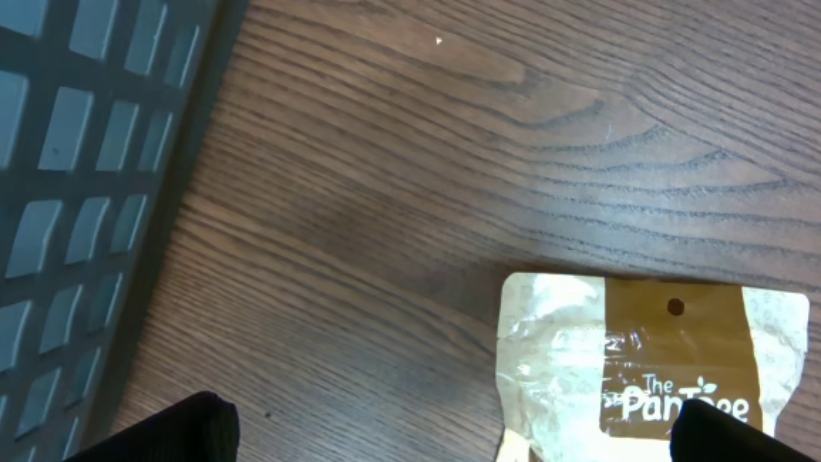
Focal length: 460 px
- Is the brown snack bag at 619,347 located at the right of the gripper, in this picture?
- yes
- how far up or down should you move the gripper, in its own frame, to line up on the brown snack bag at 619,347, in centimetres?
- In the end effector's frame, the vertical correction needed to align with the brown snack bag at 619,347 is 4.4 centimetres down.
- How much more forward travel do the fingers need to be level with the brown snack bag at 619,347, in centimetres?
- Along the gripper's pointing direction, the brown snack bag at 619,347 lies ahead of the fingertips by 8.2 centimetres.
